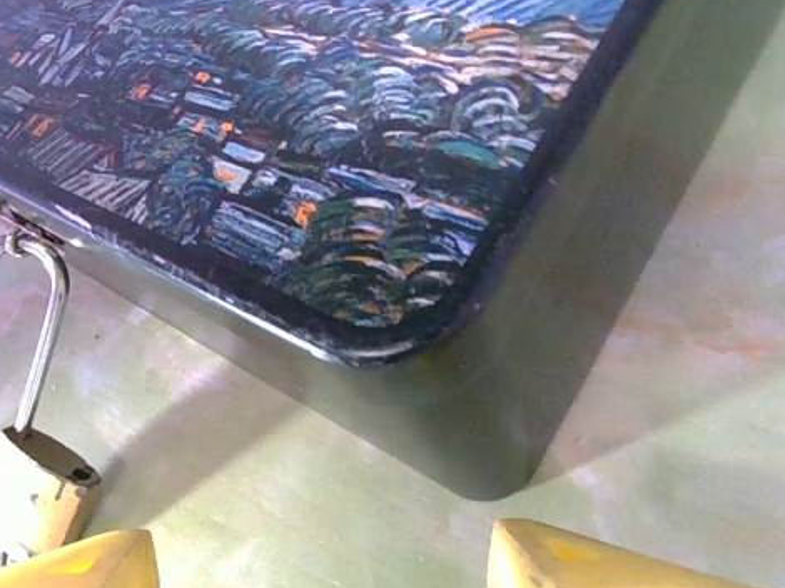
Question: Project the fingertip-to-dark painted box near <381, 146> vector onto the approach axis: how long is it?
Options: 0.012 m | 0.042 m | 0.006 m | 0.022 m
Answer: 0.022 m

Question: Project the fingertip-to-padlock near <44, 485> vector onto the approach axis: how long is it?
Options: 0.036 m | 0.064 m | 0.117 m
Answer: 0.064 m

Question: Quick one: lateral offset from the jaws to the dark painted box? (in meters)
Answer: Right 0.008 m

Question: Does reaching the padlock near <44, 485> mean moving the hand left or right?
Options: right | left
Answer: left

